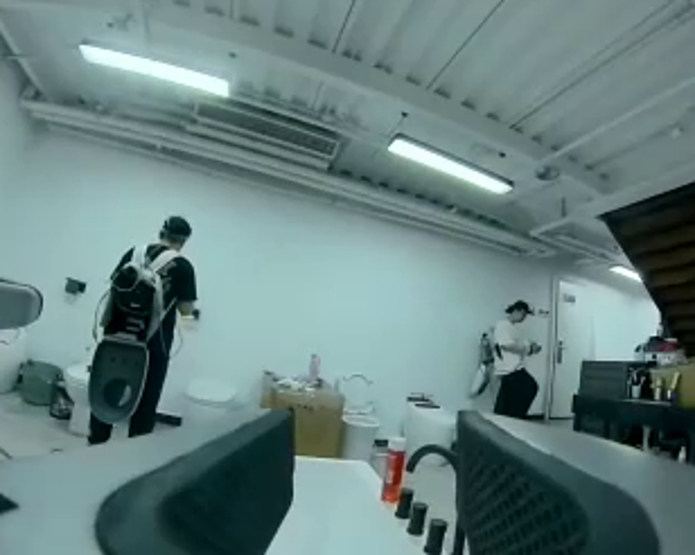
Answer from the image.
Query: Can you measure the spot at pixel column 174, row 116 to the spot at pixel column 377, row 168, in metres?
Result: 2.174 m
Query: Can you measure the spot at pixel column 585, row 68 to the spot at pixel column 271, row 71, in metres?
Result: 2.287 m
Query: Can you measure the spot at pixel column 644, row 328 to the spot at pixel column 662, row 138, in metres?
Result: 4.926 m
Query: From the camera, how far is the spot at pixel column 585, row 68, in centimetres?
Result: 166.9 cm
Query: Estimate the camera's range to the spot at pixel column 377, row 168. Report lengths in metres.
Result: 3.587 m
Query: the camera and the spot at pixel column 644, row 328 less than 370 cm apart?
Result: No
